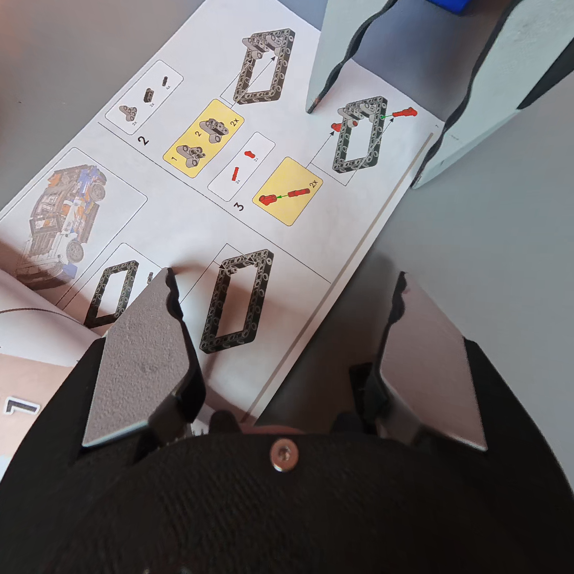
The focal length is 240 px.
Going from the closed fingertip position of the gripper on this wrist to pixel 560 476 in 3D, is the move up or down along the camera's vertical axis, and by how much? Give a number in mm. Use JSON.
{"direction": "down", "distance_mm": 54}

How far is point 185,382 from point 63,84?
22.2 centimetres

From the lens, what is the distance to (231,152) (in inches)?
6.33

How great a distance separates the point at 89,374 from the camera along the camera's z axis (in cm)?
7.0

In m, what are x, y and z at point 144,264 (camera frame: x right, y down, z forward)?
(-0.086, -0.013, 0.145)

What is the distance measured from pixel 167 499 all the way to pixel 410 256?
0.575ft

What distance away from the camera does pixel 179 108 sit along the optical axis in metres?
0.162

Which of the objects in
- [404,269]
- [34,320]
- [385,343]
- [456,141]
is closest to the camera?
[385,343]

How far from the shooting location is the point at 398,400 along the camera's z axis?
64mm

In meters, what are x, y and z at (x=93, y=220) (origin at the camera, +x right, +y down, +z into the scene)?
(-0.117, -0.040, 0.146)

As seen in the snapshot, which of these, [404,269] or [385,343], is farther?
[404,269]

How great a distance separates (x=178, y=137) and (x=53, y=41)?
112mm

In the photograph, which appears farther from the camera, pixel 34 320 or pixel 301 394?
pixel 301 394

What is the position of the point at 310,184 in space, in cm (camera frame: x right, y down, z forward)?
(1.6, -6.9, 16.3)

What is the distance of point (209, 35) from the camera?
17.1 cm

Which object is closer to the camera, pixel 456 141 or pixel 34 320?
pixel 34 320

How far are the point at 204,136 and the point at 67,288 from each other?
0.126 m

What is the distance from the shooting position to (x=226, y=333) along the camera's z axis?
0.146 metres

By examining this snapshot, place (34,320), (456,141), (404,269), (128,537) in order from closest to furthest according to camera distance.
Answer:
(128,537) < (34,320) < (456,141) < (404,269)

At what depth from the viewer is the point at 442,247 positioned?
0.563 ft

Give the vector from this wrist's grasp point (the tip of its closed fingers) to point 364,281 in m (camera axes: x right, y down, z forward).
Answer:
(0.053, 0.011, 0.010)

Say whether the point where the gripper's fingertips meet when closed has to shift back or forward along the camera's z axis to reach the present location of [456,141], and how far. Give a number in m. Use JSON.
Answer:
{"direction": "back", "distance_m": 0.020}

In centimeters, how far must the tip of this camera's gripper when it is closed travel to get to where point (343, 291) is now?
4.2

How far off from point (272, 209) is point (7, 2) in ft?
0.763

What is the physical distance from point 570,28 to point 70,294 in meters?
0.255

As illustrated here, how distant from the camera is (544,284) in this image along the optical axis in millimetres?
175

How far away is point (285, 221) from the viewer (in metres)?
0.158
